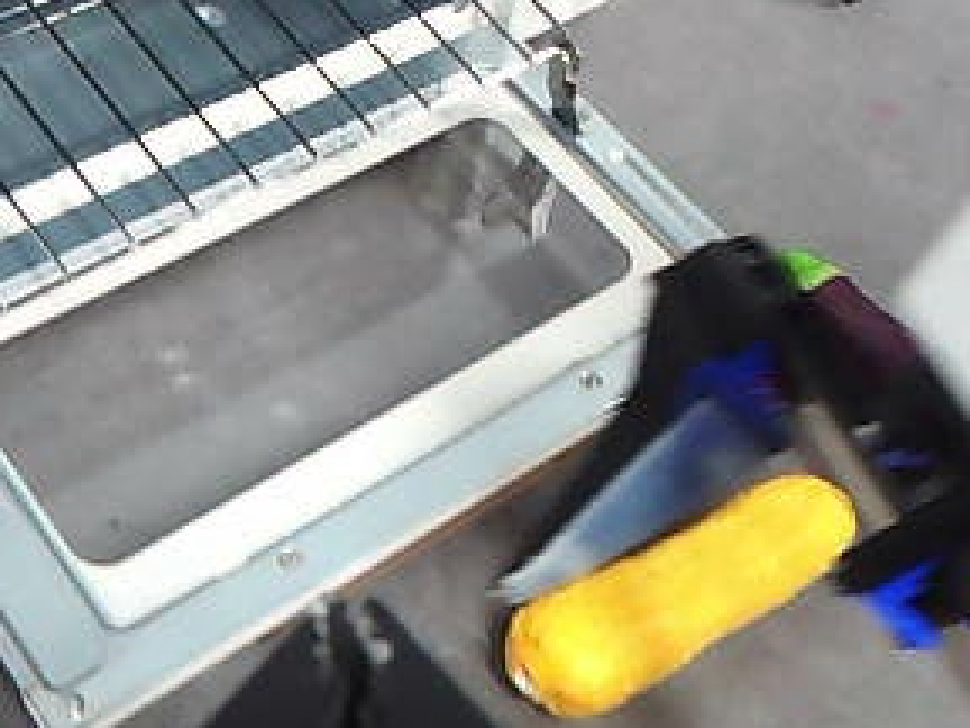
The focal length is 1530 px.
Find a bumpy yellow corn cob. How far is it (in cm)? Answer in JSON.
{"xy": [597, 642], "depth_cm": 45.1}
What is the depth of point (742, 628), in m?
0.500
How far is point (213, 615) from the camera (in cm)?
43.6
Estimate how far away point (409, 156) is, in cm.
60.4
